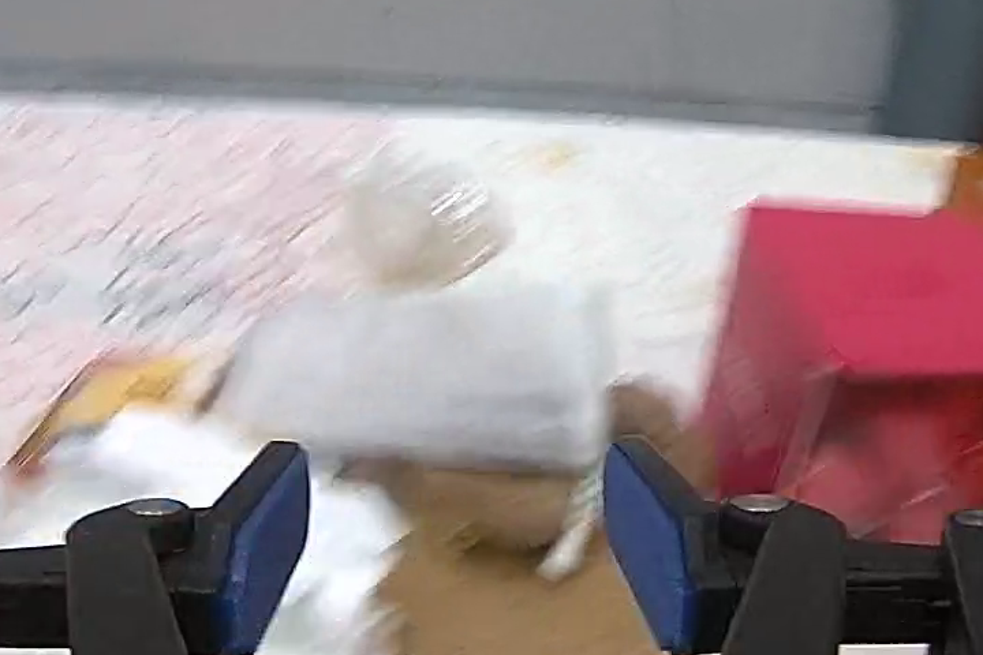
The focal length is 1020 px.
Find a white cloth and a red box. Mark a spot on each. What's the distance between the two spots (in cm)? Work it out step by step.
White cloth: pixel (479, 370), depth ≈ 35.2 cm
Red box: pixel (897, 370), depth ≈ 29.6 cm
Gap across the image ≈ 13.0 cm
Depth gap = 35.2 - 29.6 = 5.6 cm
Straight-line distance = √(gap across the image² + depth gap²) = √(13.0² + 5.6²) = 14.2 cm
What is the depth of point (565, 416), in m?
0.34
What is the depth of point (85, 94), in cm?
180.6
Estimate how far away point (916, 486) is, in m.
0.32
